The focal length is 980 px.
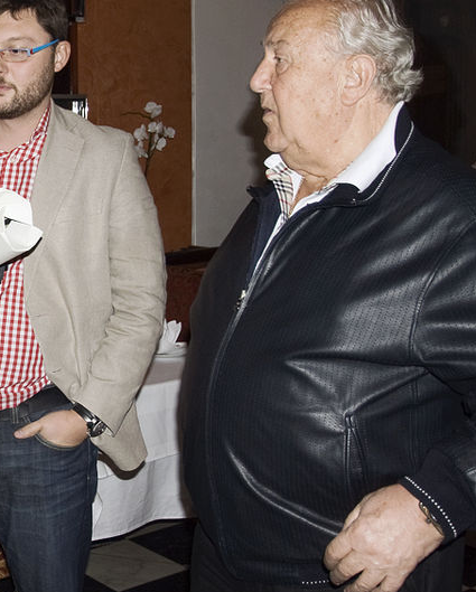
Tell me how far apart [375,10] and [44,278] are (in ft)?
3.00

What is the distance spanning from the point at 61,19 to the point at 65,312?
0.64 meters

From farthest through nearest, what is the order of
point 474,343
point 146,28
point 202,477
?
point 146,28 → point 202,477 → point 474,343

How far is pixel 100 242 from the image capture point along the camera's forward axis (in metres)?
2.11

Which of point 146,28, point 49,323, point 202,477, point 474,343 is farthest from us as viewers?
point 146,28

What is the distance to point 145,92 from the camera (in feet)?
17.2

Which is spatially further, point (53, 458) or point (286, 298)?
point (53, 458)

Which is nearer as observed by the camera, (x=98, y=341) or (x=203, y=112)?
(x=98, y=341)

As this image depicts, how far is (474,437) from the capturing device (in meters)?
1.34

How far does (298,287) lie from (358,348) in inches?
5.5

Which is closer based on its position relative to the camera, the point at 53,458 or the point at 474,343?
the point at 474,343

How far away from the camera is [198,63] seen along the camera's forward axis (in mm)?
5449

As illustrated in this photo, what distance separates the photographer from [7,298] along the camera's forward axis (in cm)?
203

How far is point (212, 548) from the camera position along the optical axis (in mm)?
1697

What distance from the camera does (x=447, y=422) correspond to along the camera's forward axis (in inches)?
58.5

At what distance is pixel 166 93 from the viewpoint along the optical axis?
5336 mm

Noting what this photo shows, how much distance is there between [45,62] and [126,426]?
0.83m

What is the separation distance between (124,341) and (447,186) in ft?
3.02

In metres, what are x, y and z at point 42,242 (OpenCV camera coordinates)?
(-0.41, -0.11, 2.05)

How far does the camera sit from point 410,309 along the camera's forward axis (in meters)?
1.37

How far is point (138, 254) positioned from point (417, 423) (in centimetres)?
88

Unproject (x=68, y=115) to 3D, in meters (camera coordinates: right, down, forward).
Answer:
(-0.39, -0.41, 2.22)

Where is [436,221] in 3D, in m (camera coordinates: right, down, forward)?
(0.28, -0.11, 1.37)
